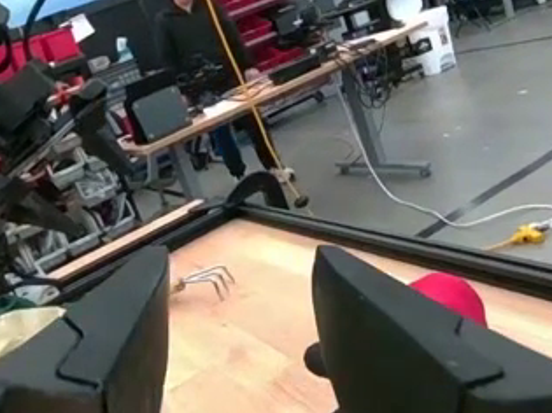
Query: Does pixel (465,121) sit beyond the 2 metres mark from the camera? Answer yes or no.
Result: Yes.
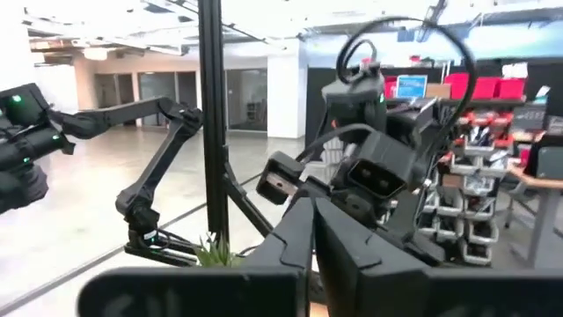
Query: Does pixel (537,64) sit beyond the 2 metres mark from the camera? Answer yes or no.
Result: Yes.
